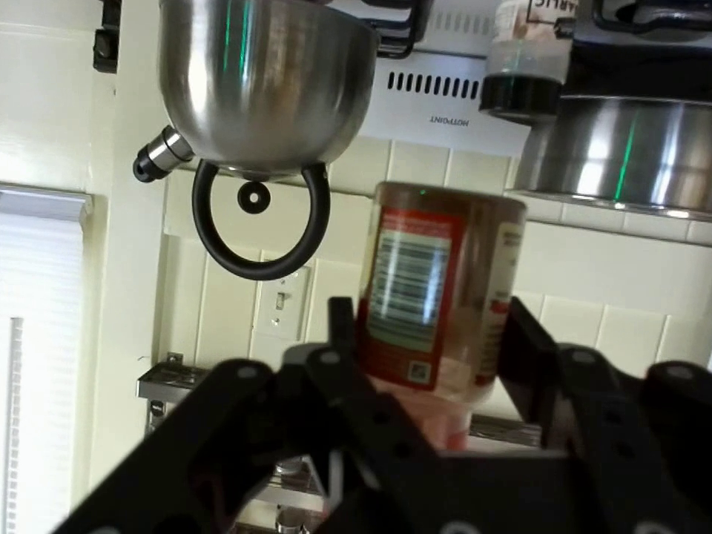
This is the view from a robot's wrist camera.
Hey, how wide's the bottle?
~1.6 inches

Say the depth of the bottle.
~5.5 inches

